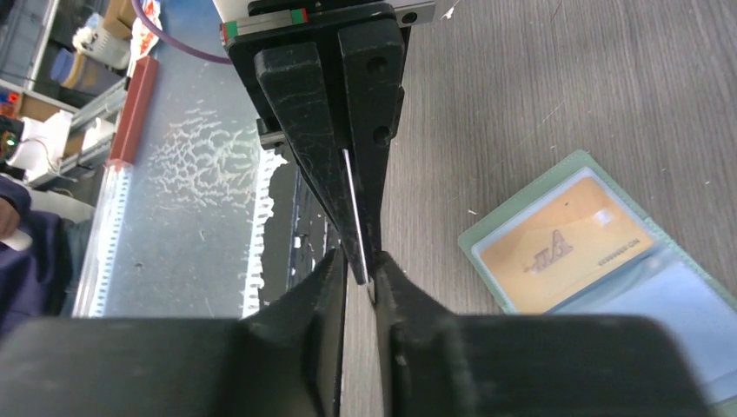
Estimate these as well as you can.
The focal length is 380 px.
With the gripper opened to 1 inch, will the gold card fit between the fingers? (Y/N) N
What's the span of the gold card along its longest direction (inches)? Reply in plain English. The longest side of the gold card is approximately 3.4 inches.
